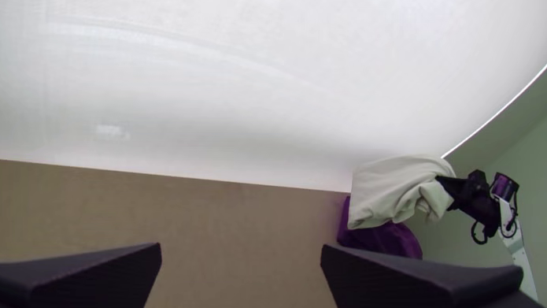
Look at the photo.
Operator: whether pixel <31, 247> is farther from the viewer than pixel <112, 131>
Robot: No.
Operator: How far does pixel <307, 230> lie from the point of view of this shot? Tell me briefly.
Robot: Approximately 0.60 meters.
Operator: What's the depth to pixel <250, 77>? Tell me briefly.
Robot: It's 0.43 meters away.
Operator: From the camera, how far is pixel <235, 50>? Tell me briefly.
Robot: Close to 0.38 meters.
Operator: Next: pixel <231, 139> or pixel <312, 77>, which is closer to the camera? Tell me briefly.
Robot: Pixel <312, 77> is closer.
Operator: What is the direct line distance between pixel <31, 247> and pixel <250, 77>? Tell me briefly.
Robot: roughly 0.44 meters
